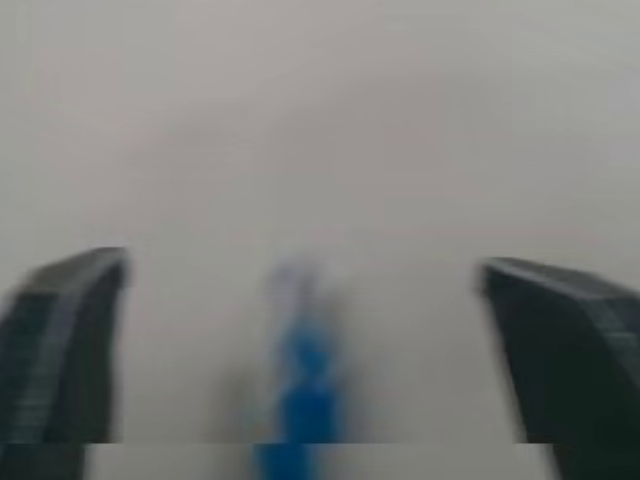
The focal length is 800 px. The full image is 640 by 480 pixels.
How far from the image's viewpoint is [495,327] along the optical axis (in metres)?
0.103

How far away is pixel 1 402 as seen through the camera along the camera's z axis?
2.62 inches

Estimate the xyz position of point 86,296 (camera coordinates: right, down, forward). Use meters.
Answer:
(-0.024, 0.006, 0.081)

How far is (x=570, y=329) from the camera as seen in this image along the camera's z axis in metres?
0.086

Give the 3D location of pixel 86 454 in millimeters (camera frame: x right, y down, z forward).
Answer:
(-23, 21, 77)

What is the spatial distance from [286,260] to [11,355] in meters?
0.068

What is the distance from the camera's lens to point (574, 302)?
0.281 ft

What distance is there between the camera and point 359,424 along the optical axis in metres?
0.122

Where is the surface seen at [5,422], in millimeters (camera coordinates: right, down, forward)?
(-26, 15, 65)

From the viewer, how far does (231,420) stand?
12.1 cm

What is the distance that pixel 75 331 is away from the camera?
0.251 feet

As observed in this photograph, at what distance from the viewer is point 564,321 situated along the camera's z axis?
0.287ft

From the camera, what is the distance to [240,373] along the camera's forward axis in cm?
12.4
